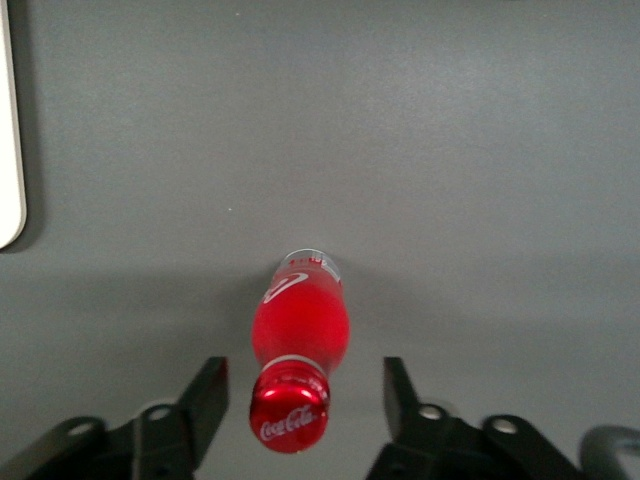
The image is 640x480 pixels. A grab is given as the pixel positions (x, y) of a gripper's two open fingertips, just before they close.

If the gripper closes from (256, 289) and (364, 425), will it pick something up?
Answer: Yes

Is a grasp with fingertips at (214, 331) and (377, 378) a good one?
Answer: Yes

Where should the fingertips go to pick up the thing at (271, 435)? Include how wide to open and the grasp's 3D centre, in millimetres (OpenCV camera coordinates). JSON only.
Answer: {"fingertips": [[232, 354], [354, 358]], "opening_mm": 50, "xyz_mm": [-12, 47, 157]}

